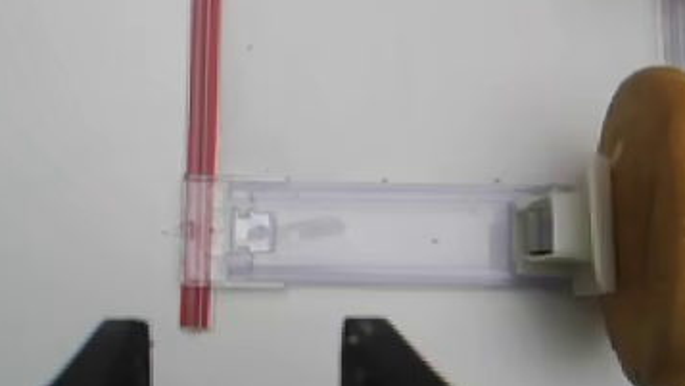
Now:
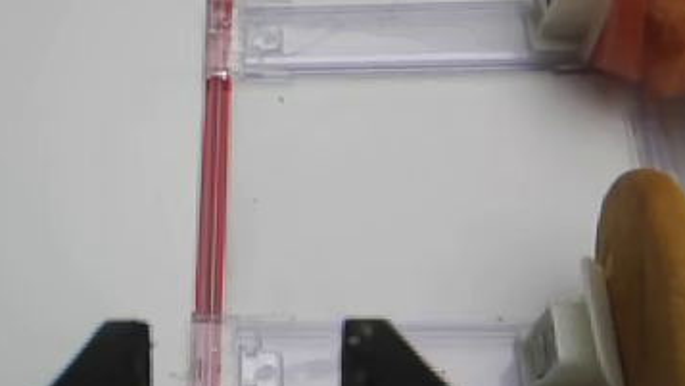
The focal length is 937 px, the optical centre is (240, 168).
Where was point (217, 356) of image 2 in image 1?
[210, 217]
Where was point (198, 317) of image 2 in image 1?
[190, 177]
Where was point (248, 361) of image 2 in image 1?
[241, 222]
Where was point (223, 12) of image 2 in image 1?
out of view
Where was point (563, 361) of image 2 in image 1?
[557, 252]
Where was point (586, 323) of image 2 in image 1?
[585, 216]
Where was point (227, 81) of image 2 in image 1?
out of view
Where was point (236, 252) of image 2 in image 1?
[230, 104]
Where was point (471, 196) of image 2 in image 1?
[479, 47]
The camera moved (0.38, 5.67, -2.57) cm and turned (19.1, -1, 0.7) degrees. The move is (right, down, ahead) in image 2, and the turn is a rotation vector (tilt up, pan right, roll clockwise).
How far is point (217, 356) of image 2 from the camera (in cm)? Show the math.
Same point in image 1: (210, 217)
Lens distortion: small
Corrected for the turn = (210, 217) rotated by (-19.1, 1, -0.7) degrees = (227, 549)
Disparity in y = 549 − 356 = 193 px
Pixels from centre = 549 − 168 = 381 px
Depth = (focal length × move down − pixels from centre × move ahead) ÷ disparity = (937 × 5.67 − 381 × (-2.57)) ÷ 193 = (5312.79 − (-979.17)) ÷ 193 = 6291.96 ÷ 193 = 32.6 cm
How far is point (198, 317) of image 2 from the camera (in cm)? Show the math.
Same point in image 1: (190, 177)
Lens distortion: small
Corrected for the turn = (190, 177) rotated by (-19.1, 1, -0.7) degrees = (206, 503)
Disparity in y = 503 − 317 = 186 px
Pixels from centre = 503 − 168 = 335 px
Depth = (focal length × move down − pixels from centre × move ahead) ÷ disparity = (937 × 5.67 − 335 × (-2.57)) ÷ 186 = (5312.79 − (-860.95)) ÷ 186 = 6173.74 ÷ 186 = 33.2 cm
